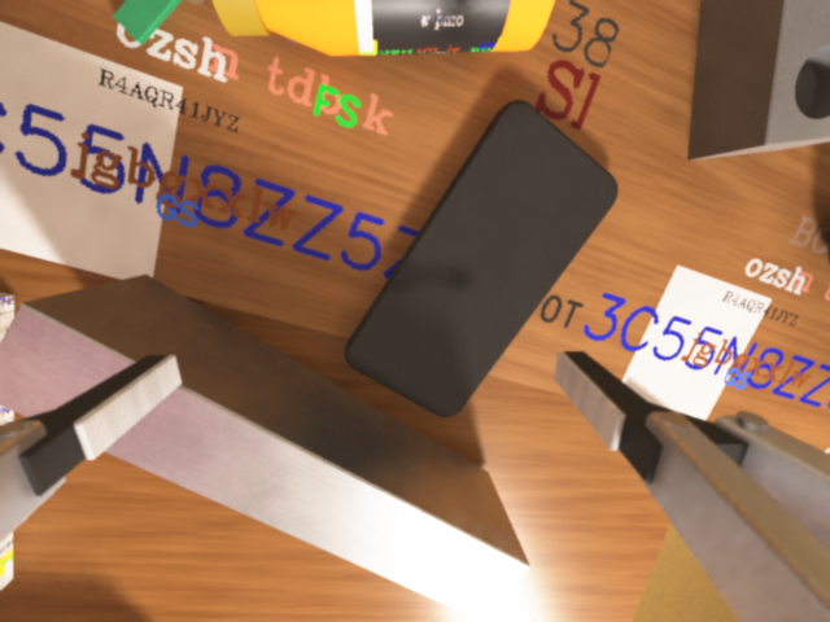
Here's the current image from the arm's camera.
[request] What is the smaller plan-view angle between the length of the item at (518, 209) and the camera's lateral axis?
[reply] 56 degrees
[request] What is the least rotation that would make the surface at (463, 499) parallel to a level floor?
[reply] 90 degrees
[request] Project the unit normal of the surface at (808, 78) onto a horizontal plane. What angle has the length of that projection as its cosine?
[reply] 89 degrees
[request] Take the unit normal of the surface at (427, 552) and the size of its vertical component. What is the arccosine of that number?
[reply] 0 degrees
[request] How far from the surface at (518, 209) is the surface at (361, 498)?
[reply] 5.5 in
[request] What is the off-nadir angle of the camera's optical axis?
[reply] 16 degrees
